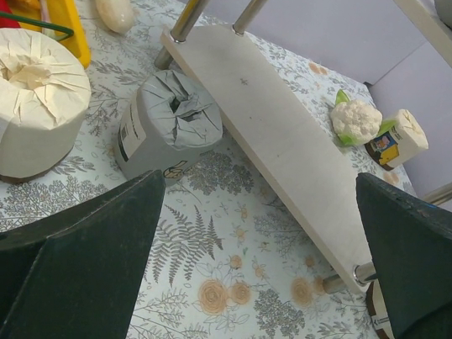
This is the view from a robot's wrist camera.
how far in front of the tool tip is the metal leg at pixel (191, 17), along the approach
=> About 37.3 centimetres along the axis.
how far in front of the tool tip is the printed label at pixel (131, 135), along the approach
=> About 16.7 centimetres along the axis.
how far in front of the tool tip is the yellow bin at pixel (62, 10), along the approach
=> About 33.2 centimetres along the axis.
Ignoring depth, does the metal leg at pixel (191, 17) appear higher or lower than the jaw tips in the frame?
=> The metal leg at pixel (191, 17) is higher in the frame.
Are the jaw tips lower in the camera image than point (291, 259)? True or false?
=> False.
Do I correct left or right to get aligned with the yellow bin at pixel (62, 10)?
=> Hmm, left.
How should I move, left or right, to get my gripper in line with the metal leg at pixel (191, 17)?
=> For the metal leg at pixel (191, 17), it's left.
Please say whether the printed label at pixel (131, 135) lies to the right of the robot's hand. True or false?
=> false
